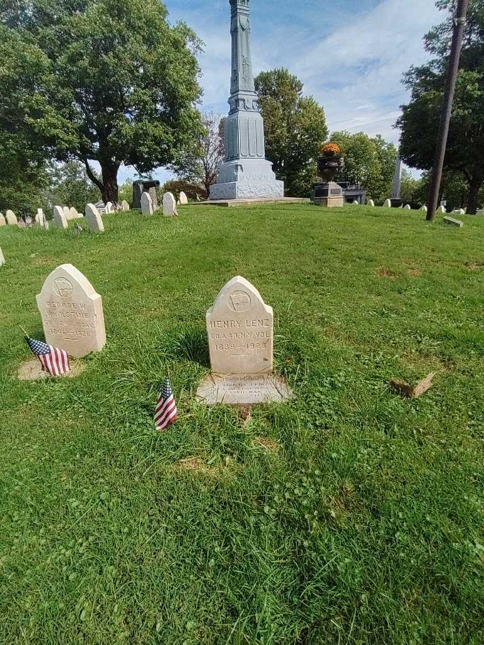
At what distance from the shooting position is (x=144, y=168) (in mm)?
20047

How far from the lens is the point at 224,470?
2.51 metres

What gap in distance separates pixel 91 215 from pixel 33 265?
2830 mm

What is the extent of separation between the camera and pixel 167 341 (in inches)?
157

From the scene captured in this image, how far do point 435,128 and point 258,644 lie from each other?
27131mm

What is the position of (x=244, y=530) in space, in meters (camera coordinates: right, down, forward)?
(0.01, 1.28, 2.07)

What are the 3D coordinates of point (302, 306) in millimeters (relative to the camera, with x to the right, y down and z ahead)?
(891, -238, 4984)

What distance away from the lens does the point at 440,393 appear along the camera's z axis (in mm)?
3098

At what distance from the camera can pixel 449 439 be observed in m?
2.62

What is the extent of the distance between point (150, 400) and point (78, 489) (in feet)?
3.21

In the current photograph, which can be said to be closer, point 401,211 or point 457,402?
point 457,402

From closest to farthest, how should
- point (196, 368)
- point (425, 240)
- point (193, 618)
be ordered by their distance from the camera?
point (193, 618), point (196, 368), point (425, 240)

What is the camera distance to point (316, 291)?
554 cm

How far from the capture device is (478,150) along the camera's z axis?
21469mm

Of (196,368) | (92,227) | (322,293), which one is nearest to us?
(196,368)

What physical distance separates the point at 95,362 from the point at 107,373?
35cm

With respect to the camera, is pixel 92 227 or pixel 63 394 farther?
pixel 92 227

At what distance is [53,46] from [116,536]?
2347 cm

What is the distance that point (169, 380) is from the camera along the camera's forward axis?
3398 millimetres

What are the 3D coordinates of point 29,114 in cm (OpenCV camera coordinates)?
(-1054, -1035, 1673)

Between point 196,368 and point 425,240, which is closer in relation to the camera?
point 196,368

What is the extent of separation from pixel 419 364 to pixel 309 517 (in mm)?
2204

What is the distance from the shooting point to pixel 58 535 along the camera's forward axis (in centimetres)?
210
